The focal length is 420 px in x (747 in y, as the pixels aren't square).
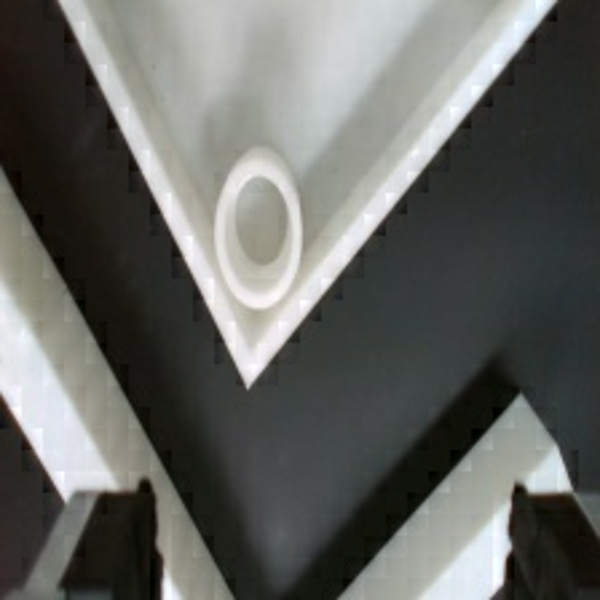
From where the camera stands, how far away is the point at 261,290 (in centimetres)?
16.0

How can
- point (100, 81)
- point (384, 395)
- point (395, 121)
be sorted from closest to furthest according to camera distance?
point (100, 81) → point (395, 121) → point (384, 395)

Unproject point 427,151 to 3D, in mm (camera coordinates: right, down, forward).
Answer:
(42, -27, 143)

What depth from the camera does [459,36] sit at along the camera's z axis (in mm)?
171

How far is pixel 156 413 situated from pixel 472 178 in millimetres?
153

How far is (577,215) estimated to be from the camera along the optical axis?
0.618ft

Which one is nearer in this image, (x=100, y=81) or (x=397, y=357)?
(x=100, y=81)

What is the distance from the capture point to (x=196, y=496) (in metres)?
0.203

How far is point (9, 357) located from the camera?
0.159 metres

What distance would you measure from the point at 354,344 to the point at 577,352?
104mm

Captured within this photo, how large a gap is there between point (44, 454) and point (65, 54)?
0.089m

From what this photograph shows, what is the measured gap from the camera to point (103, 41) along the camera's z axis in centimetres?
13.9

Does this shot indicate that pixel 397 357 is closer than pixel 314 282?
No

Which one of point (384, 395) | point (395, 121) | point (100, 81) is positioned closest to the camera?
point (100, 81)

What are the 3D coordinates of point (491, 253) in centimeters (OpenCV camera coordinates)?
(8.3, -1.1, 18.9)

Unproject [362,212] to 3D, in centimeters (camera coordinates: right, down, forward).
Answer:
(2.1, -1.6, 14.9)

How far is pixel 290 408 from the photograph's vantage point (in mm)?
198

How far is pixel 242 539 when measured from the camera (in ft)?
0.682

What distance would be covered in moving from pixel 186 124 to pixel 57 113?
0.170ft

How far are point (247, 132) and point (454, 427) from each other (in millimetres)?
123

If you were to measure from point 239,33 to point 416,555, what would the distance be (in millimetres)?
147

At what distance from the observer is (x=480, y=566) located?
17.9 cm
